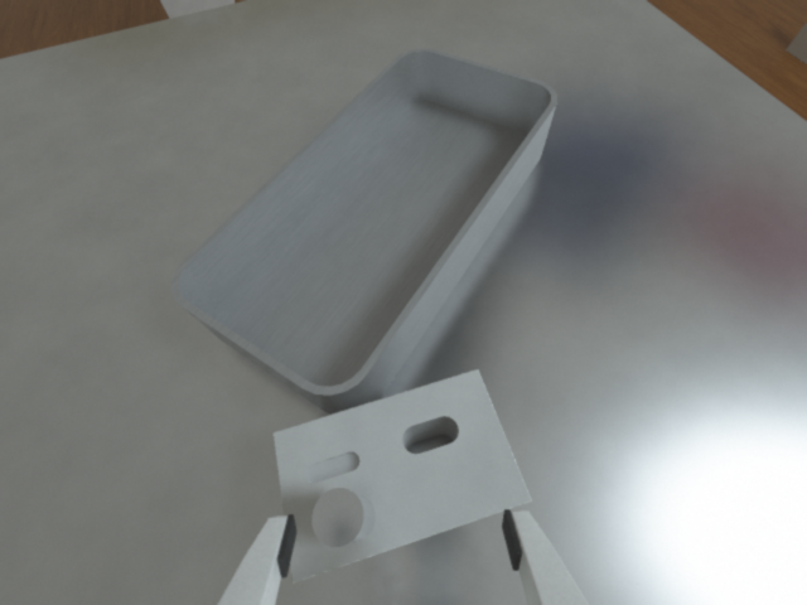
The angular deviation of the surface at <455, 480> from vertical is 90 deg.
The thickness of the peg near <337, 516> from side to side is 2.2 cm.
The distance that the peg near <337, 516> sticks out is 3.7 cm.
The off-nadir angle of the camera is 29 deg.
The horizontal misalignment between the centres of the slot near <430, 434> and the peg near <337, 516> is 5.5 cm.
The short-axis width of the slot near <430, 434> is 1.5 cm.
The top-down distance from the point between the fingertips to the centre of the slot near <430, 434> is 4.2 cm.
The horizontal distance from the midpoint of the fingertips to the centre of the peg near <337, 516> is 2.8 cm.
